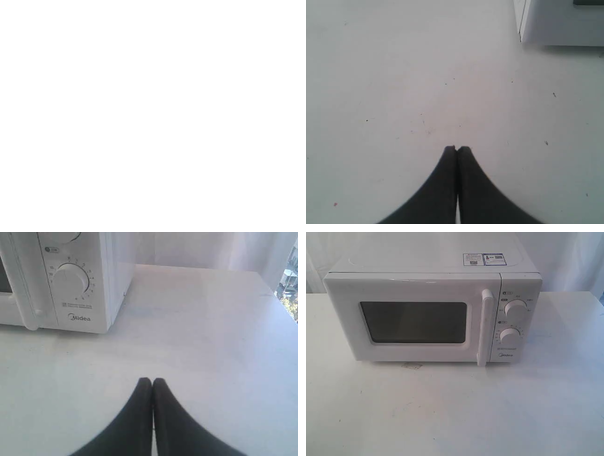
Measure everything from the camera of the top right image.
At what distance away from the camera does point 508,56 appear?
0.36 meters

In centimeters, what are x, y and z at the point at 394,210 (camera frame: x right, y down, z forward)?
(-5.5, 9.9, 21.1)

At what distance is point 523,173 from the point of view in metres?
0.23

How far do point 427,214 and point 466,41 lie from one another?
358mm

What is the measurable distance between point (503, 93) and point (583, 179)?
13.4cm

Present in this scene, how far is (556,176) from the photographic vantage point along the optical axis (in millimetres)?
227

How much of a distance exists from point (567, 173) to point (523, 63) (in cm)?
17.4

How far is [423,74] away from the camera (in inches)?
13.32

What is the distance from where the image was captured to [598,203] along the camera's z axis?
209 mm

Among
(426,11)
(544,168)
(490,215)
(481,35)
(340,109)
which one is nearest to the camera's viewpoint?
(490,215)

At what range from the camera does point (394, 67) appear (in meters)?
0.35

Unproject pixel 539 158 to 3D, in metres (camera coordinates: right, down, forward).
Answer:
(0.089, 0.059, 0.240)

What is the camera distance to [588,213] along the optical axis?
0.666 feet

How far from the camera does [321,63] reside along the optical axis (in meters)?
0.36

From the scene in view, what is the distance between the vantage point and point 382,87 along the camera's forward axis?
1.050ft

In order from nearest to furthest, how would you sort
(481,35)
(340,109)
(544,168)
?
(544,168) < (340,109) < (481,35)

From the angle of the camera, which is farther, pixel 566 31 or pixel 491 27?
pixel 491 27

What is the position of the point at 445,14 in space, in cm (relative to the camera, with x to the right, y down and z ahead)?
(-1.8, -17.3, 45.9)

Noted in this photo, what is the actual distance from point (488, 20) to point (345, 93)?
28.6 cm

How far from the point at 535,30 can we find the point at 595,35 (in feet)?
0.26

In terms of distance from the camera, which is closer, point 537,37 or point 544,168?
point 544,168

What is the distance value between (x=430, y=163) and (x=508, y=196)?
0.08 m

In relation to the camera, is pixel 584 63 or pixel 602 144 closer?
pixel 602 144
